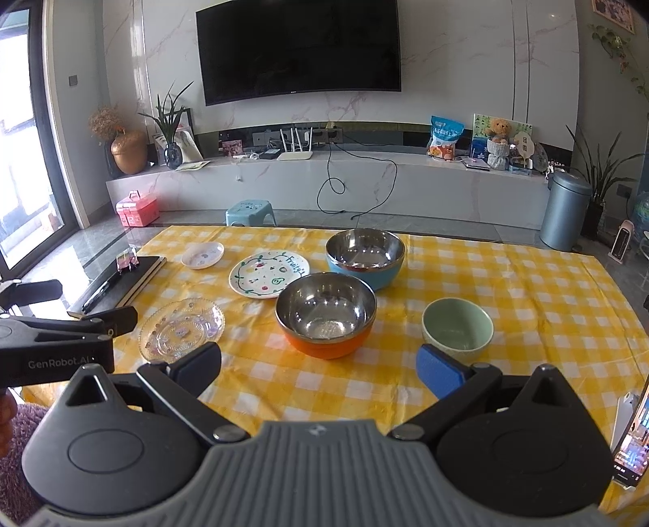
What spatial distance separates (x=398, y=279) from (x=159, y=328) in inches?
16.23

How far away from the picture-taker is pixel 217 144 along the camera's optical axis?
192.7 centimetres

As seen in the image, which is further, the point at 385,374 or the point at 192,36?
the point at 192,36

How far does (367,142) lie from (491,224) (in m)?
0.88

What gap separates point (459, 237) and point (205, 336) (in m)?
1.36

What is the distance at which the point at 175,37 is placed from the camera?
4.700 ft

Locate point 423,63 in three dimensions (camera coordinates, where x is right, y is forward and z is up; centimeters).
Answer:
(57.6, 132.4, 116.5)

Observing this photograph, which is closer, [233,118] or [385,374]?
[385,374]

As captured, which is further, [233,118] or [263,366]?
[233,118]

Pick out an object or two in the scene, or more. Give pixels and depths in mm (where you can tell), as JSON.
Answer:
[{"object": "phone", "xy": [633, 438]}, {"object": "orange bowl", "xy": [327, 315], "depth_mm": 406}, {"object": "green bowl", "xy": [457, 328], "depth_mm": 388}]

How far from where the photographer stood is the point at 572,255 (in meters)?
0.54

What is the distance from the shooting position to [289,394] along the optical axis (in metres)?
0.35

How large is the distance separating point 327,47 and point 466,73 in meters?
0.79

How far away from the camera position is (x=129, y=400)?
75 mm

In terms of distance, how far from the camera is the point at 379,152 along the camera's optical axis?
1.64 m

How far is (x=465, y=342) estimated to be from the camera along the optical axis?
375mm

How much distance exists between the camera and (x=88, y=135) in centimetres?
176.0

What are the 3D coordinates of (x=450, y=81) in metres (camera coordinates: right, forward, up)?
(0.735, 1.343, 1.080)
